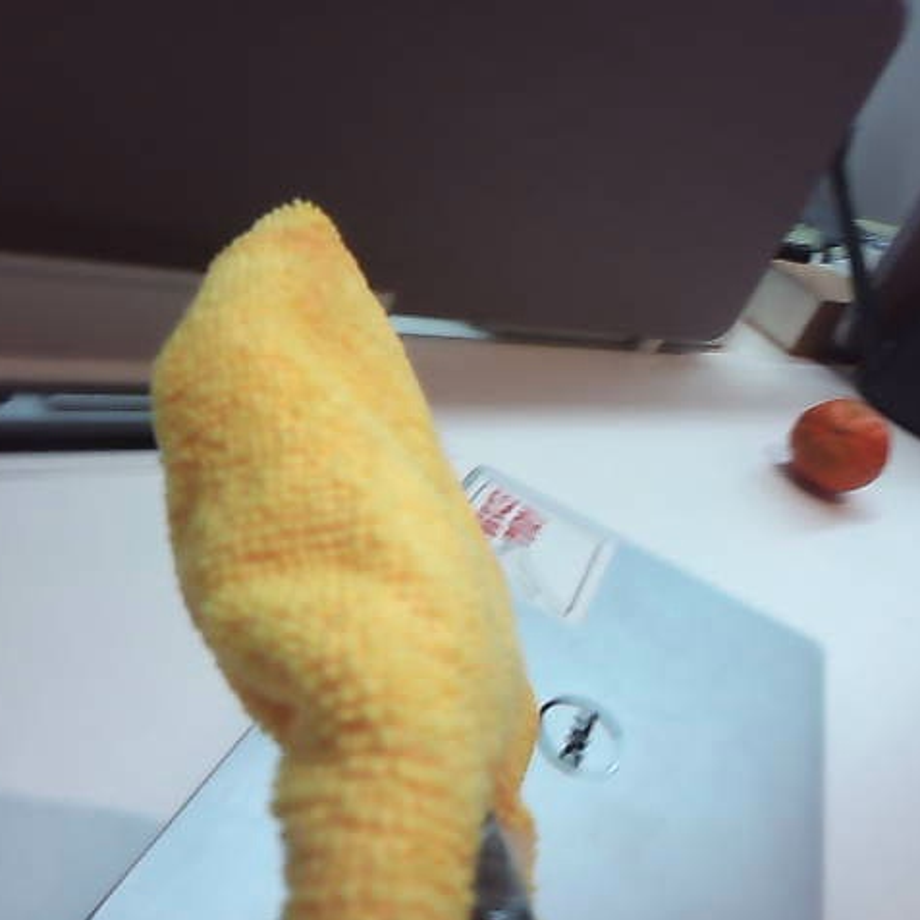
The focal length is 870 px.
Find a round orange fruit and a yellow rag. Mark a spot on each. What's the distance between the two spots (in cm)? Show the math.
Round orange fruit: pixel (839, 438), depth ≈ 68.9 cm
Yellow rag: pixel (344, 583), depth ≈ 11.1 cm
Difference across the image ≈ 28.1 cm
Depth difference = 68.9 - 11.1 = 57.8 cm
Distance = sqrt(difference across the image^2 + depth difference^2) = sqrt(28.1^2 + 57.8^2) = 64.3 cm
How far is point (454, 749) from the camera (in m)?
0.10
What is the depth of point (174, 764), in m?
0.32
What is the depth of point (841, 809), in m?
0.43
